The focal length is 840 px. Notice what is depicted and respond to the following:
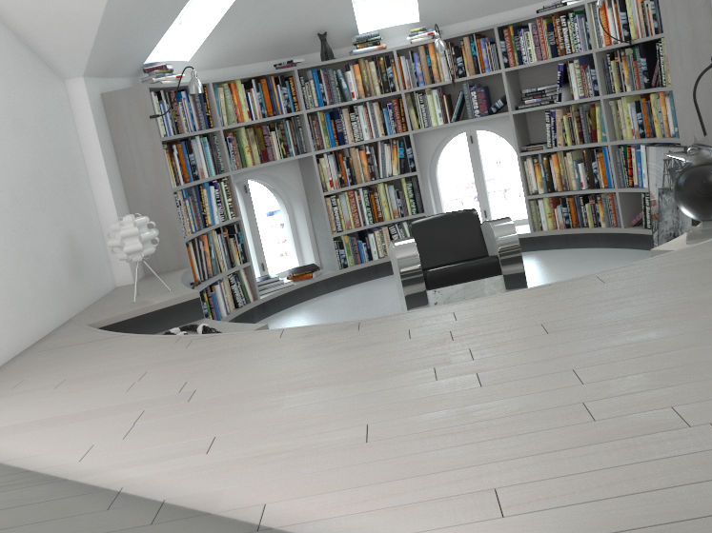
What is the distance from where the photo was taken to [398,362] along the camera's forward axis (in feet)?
9.62

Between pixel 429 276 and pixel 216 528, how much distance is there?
3.73 meters

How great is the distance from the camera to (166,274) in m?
6.09

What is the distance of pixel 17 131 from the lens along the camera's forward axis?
4.86 meters

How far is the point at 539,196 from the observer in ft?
24.6

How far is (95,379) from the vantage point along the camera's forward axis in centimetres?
356

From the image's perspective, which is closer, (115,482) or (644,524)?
(644,524)

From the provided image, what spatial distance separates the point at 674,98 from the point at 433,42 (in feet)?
7.98

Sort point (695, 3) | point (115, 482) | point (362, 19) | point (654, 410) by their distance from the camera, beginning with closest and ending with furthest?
point (654, 410) < point (115, 482) < point (695, 3) < point (362, 19)

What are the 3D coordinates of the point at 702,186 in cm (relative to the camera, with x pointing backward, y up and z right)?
(-432, 41, 178)

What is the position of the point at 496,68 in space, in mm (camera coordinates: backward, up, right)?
(-7412, 1762, 1242)

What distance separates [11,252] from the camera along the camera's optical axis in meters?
4.53

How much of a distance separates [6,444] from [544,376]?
5.99 ft

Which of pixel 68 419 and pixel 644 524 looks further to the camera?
pixel 68 419

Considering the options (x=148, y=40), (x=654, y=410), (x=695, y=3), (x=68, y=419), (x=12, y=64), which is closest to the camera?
(x=654, y=410)

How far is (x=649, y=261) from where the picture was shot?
11.8 feet

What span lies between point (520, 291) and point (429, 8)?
185 inches

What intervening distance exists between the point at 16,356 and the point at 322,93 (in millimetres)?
4085

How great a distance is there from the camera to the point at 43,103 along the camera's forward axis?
529 centimetres

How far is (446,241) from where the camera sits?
19.7 feet

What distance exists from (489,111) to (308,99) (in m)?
1.64

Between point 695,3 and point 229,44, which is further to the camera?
point 229,44

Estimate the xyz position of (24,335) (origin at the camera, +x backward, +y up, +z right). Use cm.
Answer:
(-450, -36, -176)
